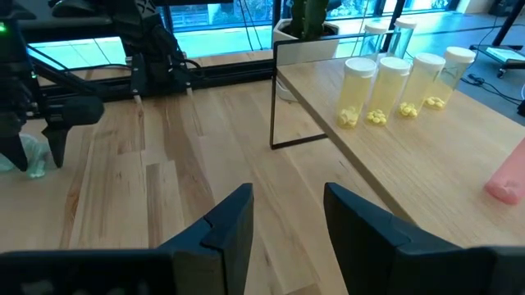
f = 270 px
The left-right offset of the pink bottle seen at (505, 184) with respect to the end effector is 16.5cm to the right.
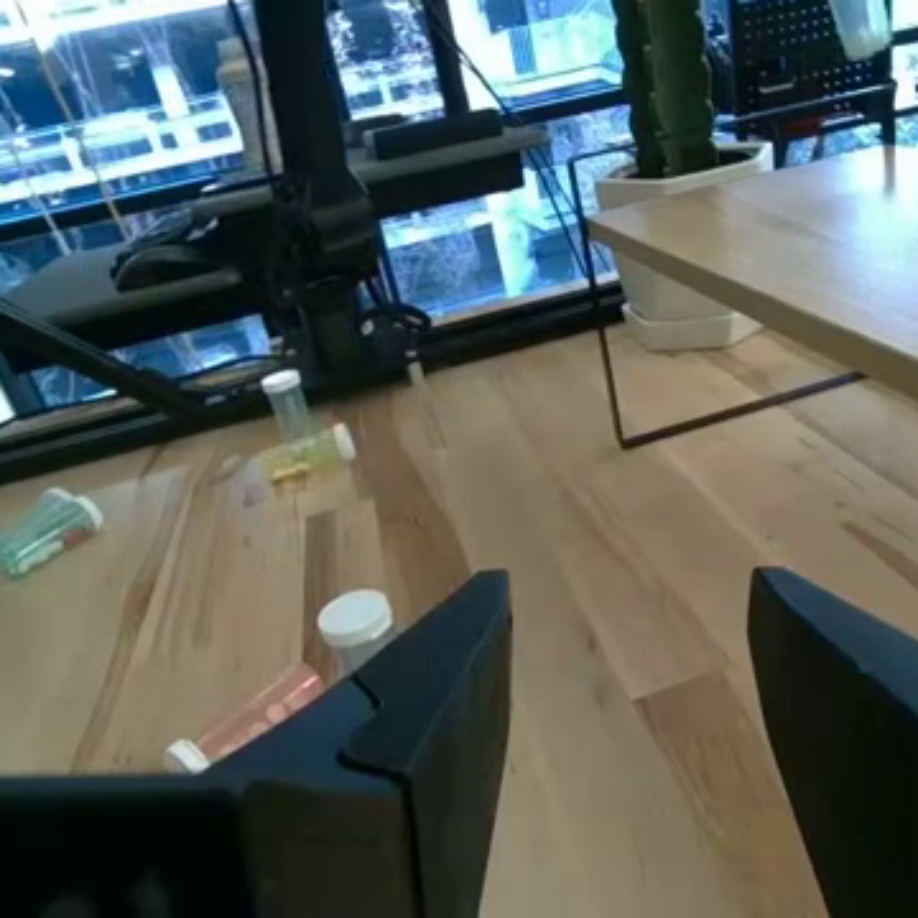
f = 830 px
The left-right offset of the bottle seen at (358, 620) with respect to the end effector is 8.6cm to the left.
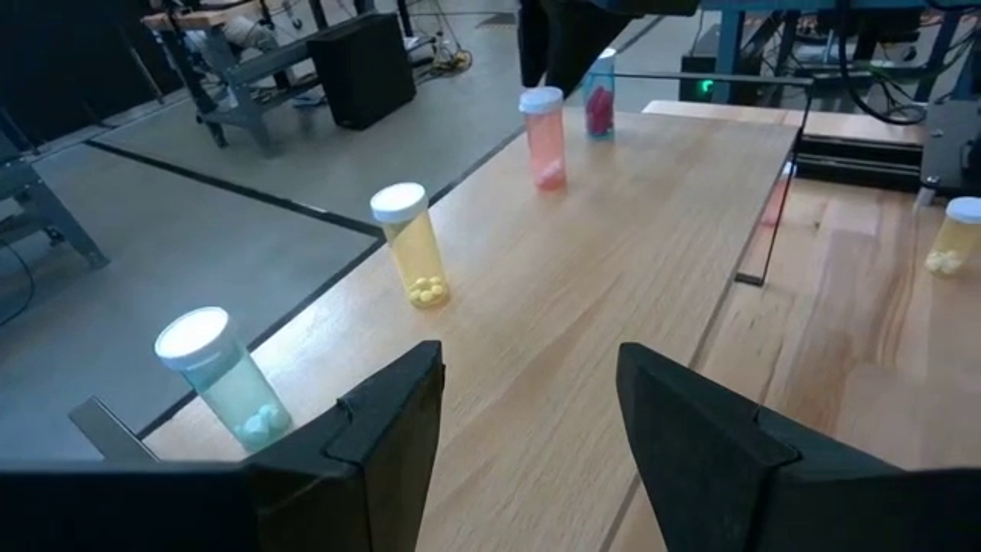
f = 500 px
The left-right offset of the pink bottle seen at (543, 98) with respect to the end effector is 2.0cm to the right.
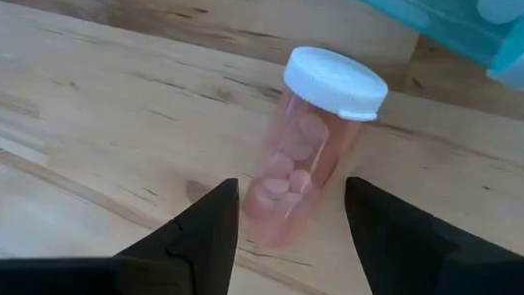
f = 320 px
The left-right offset of the pink bottle seen at (332, 99) with respect to the end effector is 0.5cm to the right.
